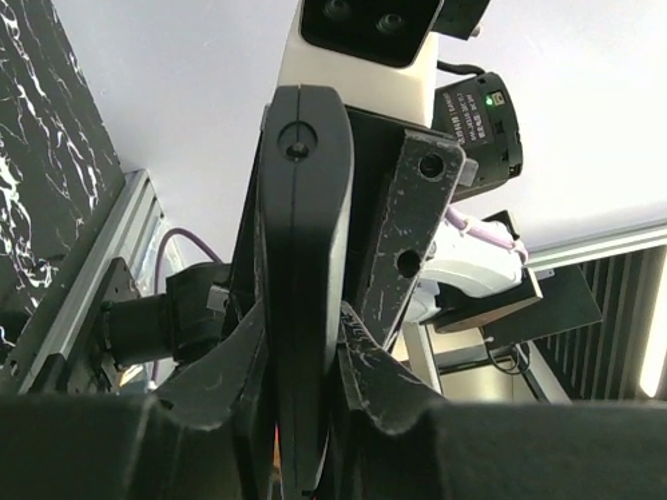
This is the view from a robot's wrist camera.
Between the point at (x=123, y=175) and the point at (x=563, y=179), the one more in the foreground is the point at (x=123, y=175).
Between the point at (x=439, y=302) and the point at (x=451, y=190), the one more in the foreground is the point at (x=451, y=190).
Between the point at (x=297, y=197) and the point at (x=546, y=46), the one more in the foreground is the point at (x=297, y=197).
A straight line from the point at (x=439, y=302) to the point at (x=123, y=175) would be 44.1 centimetres long.
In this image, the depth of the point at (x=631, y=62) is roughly 73.5 centimetres.
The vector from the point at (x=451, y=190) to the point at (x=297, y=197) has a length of 10.9 centimetres.
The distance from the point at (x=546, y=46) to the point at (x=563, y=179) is 21.8 centimetres.
